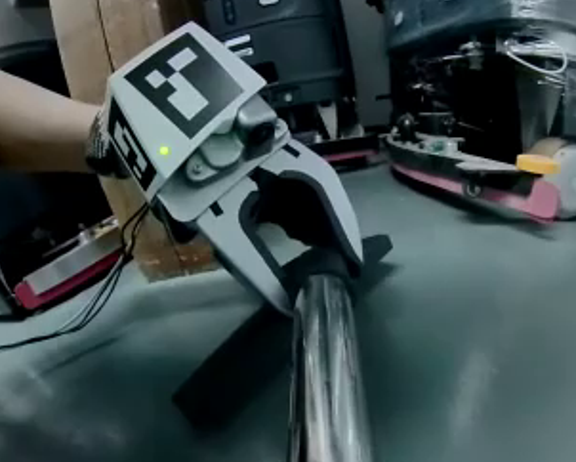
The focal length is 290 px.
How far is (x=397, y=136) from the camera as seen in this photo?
0.75m

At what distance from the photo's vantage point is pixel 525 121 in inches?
17.66

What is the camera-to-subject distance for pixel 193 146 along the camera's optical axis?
0.552ft

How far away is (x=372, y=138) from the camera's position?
89.9 cm

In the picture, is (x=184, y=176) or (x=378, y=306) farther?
(x=378, y=306)

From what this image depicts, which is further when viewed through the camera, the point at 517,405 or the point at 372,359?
the point at 372,359

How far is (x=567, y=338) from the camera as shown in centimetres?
17.1

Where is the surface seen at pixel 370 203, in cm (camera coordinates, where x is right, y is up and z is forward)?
(16.8, 6.2, 59.5)

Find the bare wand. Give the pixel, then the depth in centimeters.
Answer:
[329,409], 8.8 centimeters

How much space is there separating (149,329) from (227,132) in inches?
9.93

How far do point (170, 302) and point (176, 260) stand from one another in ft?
0.25

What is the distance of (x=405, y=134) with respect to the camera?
2.243 feet

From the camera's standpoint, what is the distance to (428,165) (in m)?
0.54

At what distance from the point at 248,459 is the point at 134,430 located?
11.1cm

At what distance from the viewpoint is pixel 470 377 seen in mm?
166

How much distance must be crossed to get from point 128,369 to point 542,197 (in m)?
0.56

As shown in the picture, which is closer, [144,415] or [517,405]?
[517,405]

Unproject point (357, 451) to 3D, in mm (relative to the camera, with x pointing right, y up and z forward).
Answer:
(22, -74, 76)

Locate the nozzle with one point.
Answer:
[222, 373]
